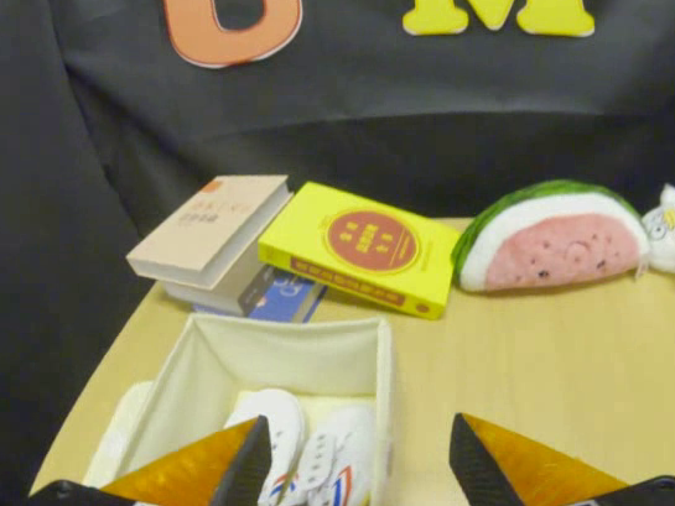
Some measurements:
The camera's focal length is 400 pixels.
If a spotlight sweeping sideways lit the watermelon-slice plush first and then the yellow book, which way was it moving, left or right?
Left
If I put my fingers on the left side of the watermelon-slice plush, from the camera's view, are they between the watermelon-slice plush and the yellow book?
Yes
